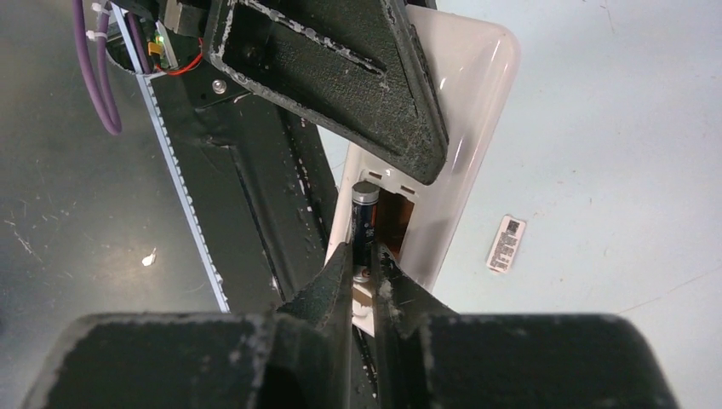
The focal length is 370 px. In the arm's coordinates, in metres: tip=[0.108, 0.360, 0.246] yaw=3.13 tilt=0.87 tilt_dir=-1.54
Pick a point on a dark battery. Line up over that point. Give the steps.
Dark battery: at (364, 191)
Going straight down, the gripper lands at: (374, 218)
Offset right in the image ≈ 0.002 m
Offset up in the image ≈ 0.023 m
Image right, in the arm's axes = (cos(yaw), sin(yaw)) = (cos(3.13), sin(3.13)) = (-1.000, 0.012)
Image up, in the arm's axes = (-sin(yaw), cos(yaw)) = (-0.012, -1.000)
Move = offset right × image right + offset up × image up = 0.002 × (-1.000, 0.012) + 0.023 × (-0.012, -1.000) = (-0.002, -0.023) m
Target = tip + move = (0.108, 0.360) + (-0.002, -0.023) = (0.106, 0.337) m
Length of the move = √((-0.002)² + (-0.023)²) = 0.023 m
Lined up before the move (within 0.02 m)? 0.023 ≥ 0.02, so no
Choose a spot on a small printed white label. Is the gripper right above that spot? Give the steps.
Small printed white label: at (512, 226)
Going straight down, the gripper lands at: (374, 218)
Offset right in the image ≈ 0.141 m
Offset up in the image ≈ -0.007 m
Image right, in the arm's axes = (cos(yaw), sin(yaw)) = (cos(3.13), sin(3.13)) = (-1.000, 0.012)
Image up, in the arm's axes = (-sin(yaw), cos(yaw)) = (-0.012, -1.000)
Move = offset right × image right + offset up × image up = 0.141 × (-1.000, 0.012) + (-0.007) × (-0.012, -1.000) = (-0.141, 0.009) m
Target = tip + move = (0.108, 0.360) + (-0.141, 0.009) = (-0.033, 0.369) m
Length of the move = √((-0.141)² + 0.009²) = 0.141 m
Lined up (within 0.02 m)? 0.141 ≥ 0.02, so no
